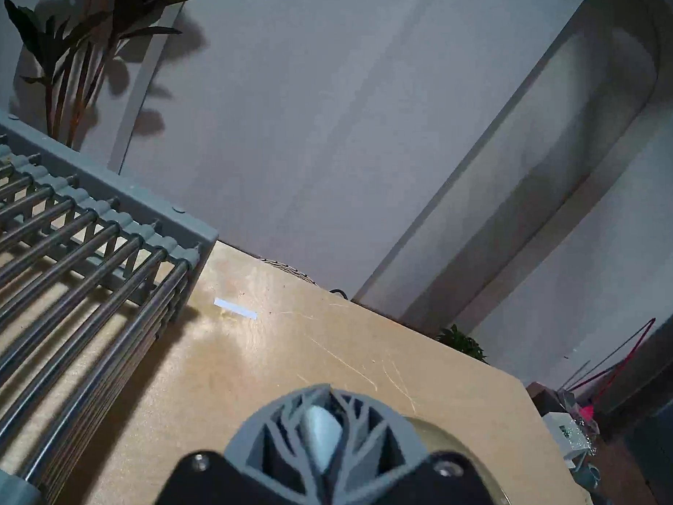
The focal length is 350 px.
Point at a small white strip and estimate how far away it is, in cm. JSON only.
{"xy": [234, 309], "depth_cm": 34.3}
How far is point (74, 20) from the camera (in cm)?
102.5
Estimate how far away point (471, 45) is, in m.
1.23
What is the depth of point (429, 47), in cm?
123.1
